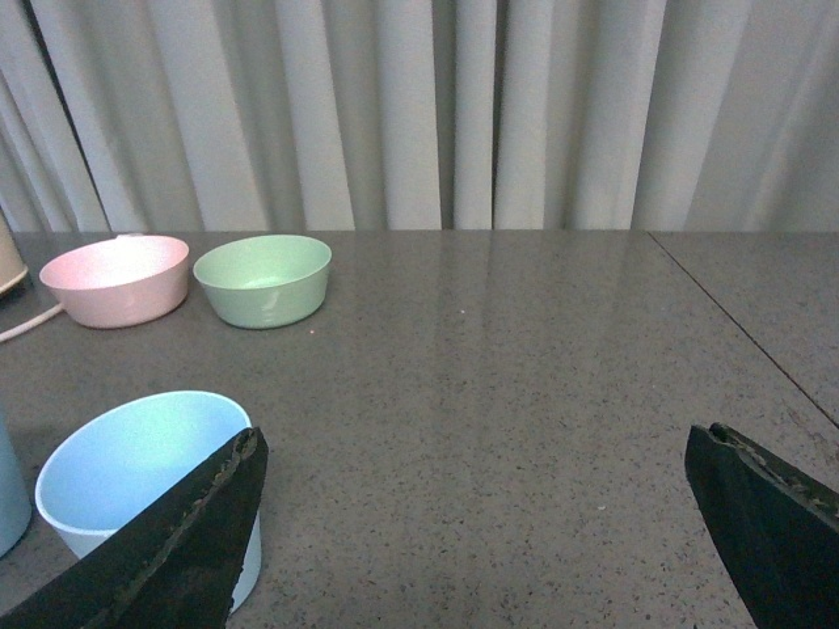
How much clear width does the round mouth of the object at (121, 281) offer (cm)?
11 cm
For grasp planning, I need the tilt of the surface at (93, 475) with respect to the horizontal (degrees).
79 deg
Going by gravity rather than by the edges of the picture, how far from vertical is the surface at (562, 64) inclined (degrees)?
4 deg
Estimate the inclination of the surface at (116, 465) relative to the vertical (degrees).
11 deg
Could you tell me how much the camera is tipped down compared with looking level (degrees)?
29 deg
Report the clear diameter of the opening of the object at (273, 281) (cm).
11 cm
